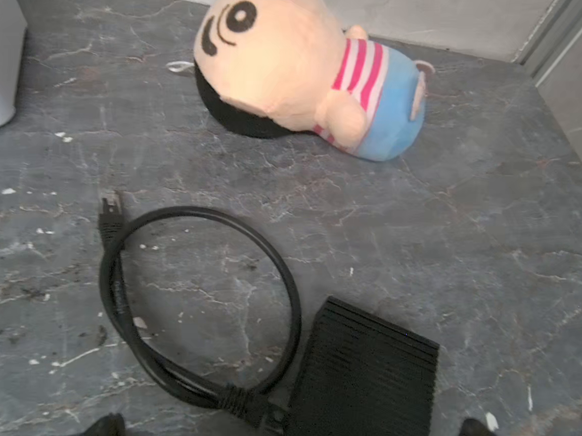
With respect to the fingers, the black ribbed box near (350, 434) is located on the right.
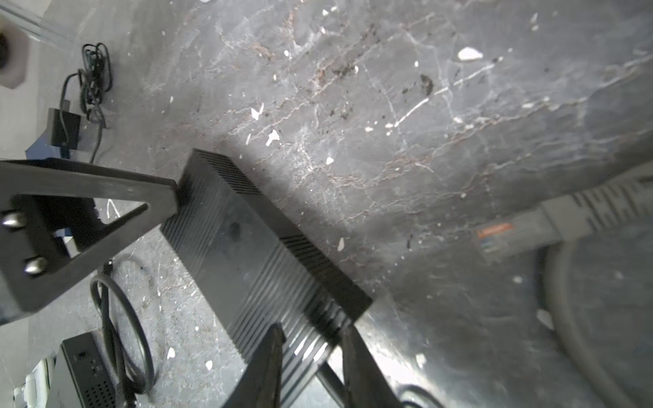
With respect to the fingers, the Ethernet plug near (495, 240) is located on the right.
